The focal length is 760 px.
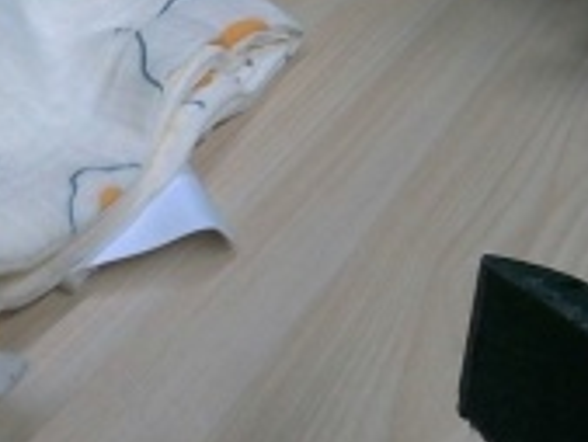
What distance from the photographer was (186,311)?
18.9 cm

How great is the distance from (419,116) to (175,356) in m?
0.125

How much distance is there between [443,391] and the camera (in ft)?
0.638

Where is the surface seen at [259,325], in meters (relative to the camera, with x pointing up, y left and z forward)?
(-0.026, 0.009, 0.192)

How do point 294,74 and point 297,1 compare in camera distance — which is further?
point 297,1

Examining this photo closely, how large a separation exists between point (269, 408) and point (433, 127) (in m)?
0.120

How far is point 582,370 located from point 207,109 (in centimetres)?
14.9

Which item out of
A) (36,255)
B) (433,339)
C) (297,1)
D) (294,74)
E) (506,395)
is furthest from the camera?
(297,1)

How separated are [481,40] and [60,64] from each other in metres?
0.158

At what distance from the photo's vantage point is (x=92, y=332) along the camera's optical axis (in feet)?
0.583

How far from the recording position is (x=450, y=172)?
24.7cm

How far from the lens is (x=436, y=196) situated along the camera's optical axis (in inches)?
9.40

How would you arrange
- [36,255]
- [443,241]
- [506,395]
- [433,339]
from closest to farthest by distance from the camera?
1. [506,395]
2. [36,255]
3. [433,339]
4. [443,241]

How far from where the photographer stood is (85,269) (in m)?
0.183

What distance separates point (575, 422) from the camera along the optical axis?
0.279ft

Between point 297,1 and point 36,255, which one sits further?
point 297,1

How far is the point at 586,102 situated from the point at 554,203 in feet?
0.183

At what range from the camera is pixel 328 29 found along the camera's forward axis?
28.1cm

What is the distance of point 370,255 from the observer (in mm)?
217

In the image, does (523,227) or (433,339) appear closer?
(433,339)

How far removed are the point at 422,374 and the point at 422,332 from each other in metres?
0.013

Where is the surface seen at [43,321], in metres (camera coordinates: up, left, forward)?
(-0.025, 0.061, 0.176)

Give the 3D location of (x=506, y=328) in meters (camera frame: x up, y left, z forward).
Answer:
(-0.013, -0.024, 0.095)
